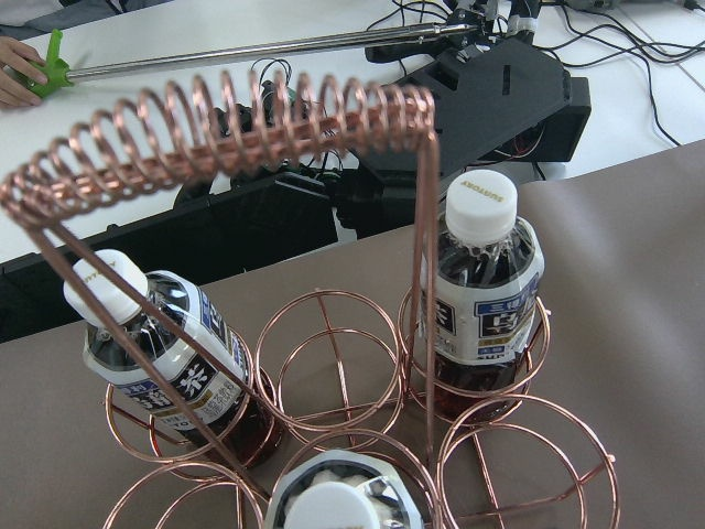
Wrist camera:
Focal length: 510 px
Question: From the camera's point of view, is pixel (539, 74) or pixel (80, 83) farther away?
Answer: Pixel (80, 83).

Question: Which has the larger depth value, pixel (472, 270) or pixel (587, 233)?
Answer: Pixel (587, 233).

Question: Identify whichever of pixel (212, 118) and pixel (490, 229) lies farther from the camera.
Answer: Pixel (490, 229).

